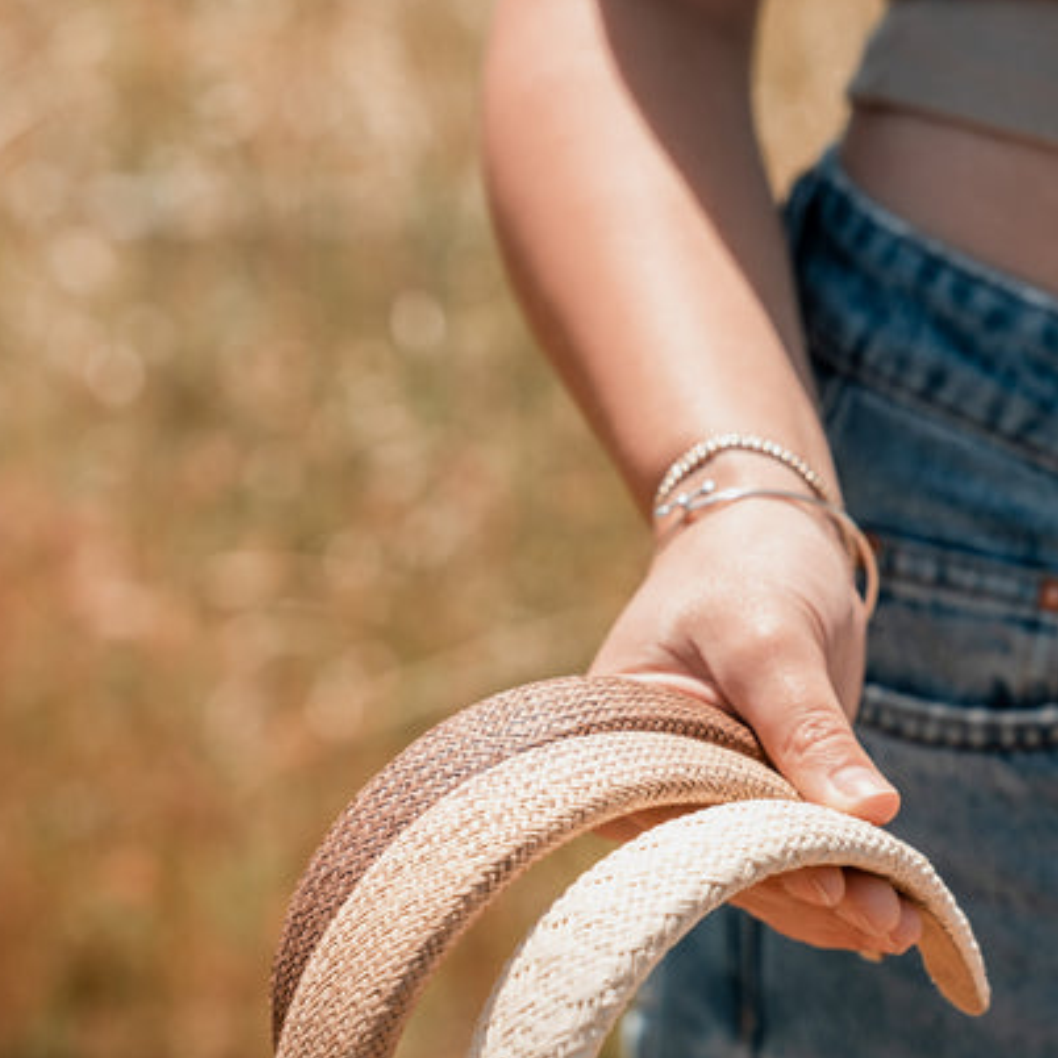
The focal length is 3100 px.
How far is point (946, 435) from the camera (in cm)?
85.6
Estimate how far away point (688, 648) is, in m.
0.79
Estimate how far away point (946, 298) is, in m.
0.85
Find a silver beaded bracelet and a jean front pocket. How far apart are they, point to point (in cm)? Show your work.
Silver beaded bracelet: pixel (798, 501), depth: about 80.5 cm
Jean front pocket: pixel (998, 585), depth: about 84.8 cm
Offset across the image: about 5.9 cm
Depth offset = 84.8 - 80.5 = 4.3 cm
Straight-line distance = sqrt(offset across the image^2 + depth offset^2) = sqrt(5.9^2 + 4.3^2) = 7.3 cm
